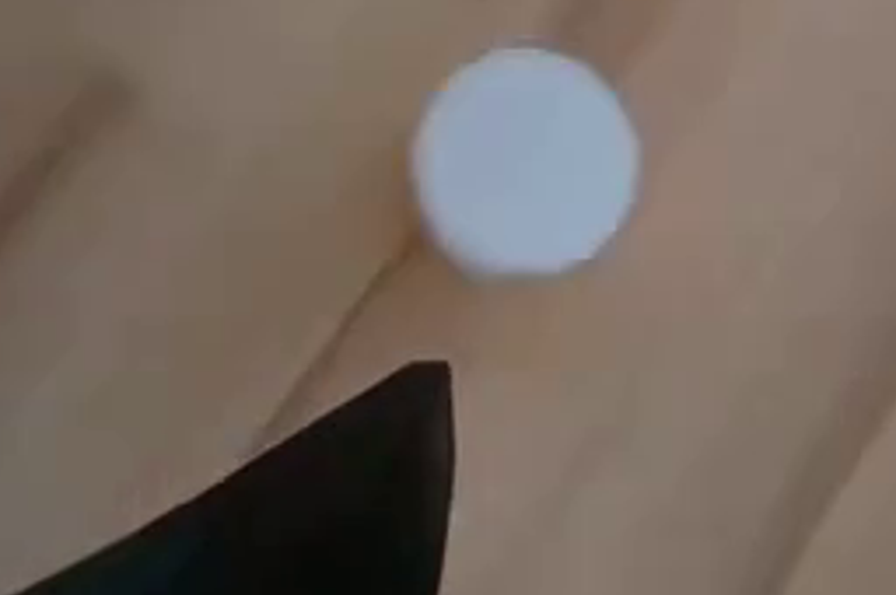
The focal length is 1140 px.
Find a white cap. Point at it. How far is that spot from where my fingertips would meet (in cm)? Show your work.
Where the fingertips would meet: at (728, 426), depth ≈ 11.0 cm
White cap: at (526, 141), depth ≈ 22.4 cm
Ahead = object depth - fingertip depth = 22.4 - 11.0 = 11.4 cm
Right of the fingertips ≈ -2.9 cm
Down from the fingertips ≈ -3.6 cm
Straight-line distance = √(ahead² + right² + down²) = √(11.4² + (-2.9)² + (-3.6)²) = 12.3 cm
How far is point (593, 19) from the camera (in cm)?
30.0
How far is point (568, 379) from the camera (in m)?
0.296
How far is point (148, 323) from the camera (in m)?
0.266
